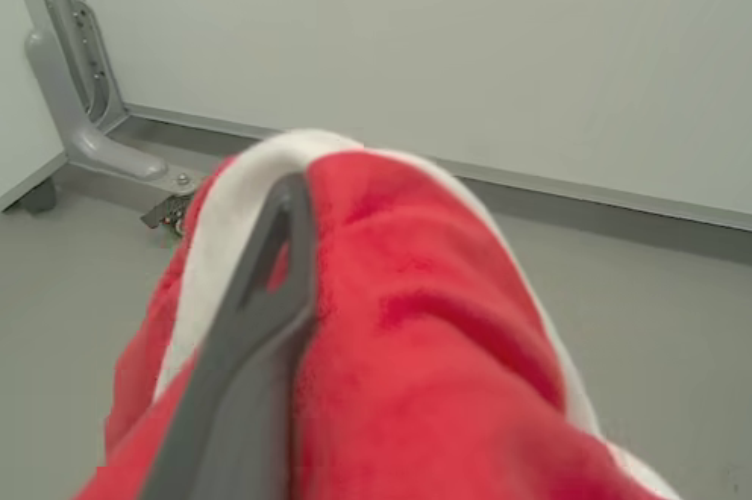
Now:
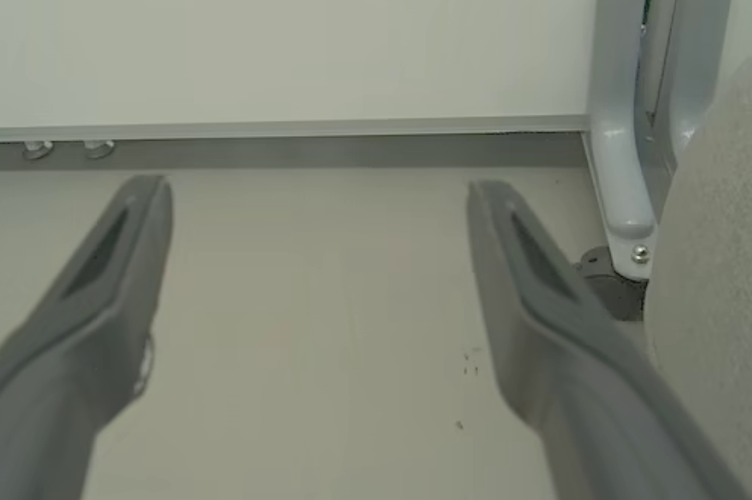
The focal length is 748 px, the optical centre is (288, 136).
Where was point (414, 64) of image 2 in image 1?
[717, 152]
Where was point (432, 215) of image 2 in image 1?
[703, 309]
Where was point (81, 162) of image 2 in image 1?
hidden
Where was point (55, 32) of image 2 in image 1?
[353, 56]
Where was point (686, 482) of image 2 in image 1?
on the gripper
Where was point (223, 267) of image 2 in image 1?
hidden
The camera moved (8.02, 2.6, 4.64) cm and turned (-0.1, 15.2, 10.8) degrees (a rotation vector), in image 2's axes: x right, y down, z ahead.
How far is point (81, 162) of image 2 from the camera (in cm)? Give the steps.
Same point in image 1: hidden, so can't triangulate
Estimated depth ≈ 94.9 cm
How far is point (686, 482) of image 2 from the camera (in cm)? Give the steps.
Same point in image 1: it moves with the camera, so can't triangulate
Estimated depth ≈ 6.4 cm
